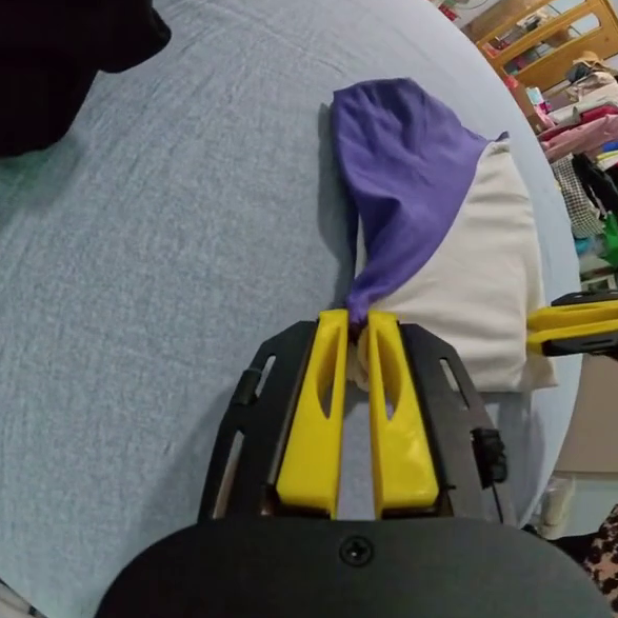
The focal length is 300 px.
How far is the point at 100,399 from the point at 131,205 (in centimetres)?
9.4

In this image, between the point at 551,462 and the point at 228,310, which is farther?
the point at 551,462

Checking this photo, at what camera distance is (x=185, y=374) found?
0.434 ft

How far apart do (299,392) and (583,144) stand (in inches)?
104.30

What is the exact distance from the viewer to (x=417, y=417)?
0.244ft

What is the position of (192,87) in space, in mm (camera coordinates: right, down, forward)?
(-85, -148, 163)

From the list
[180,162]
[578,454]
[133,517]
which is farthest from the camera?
[578,454]

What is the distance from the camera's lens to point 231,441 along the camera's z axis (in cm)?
7.4

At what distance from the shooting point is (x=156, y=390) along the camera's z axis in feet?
0.41

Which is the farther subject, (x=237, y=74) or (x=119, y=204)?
(x=237, y=74)

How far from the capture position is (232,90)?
0.18 meters

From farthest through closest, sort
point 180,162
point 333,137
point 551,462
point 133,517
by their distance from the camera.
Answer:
point 551,462, point 333,137, point 180,162, point 133,517

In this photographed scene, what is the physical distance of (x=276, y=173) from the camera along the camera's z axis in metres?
0.18

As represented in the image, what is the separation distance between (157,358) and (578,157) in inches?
78.15

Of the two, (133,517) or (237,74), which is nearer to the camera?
(133,517)

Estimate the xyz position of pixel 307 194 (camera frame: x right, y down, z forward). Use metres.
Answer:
(-0.002, -0.075, 0.188)

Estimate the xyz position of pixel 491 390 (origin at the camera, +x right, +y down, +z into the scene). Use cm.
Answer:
(15.5, 7.0, 21.6)

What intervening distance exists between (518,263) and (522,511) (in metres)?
0.30

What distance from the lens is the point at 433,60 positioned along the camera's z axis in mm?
373

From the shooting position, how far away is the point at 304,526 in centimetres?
4.9

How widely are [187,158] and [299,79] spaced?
5.29 inches

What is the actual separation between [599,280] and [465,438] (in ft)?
7.41

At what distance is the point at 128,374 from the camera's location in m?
0.12
